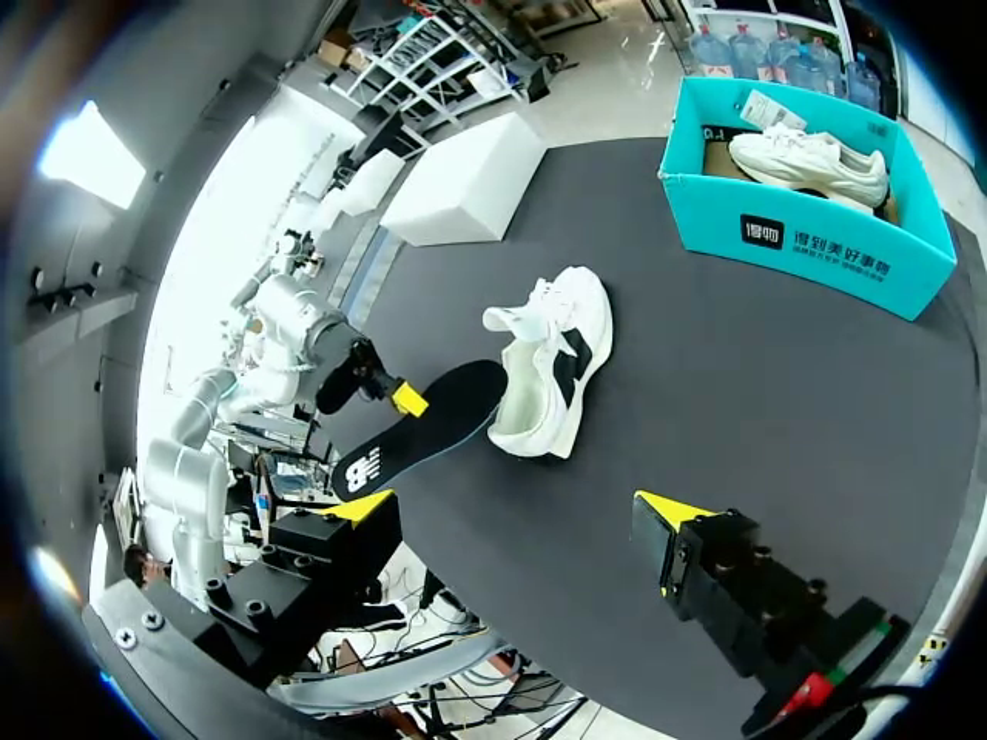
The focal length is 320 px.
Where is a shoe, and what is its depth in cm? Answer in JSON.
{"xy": [563, 327], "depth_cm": 42.2}
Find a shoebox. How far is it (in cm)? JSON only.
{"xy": [759, 232], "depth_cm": 28.2}
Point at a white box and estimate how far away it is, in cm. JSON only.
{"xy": [464, 188], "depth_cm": 55.2}
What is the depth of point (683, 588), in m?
0.064
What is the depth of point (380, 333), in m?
0.874
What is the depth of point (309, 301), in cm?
40.7
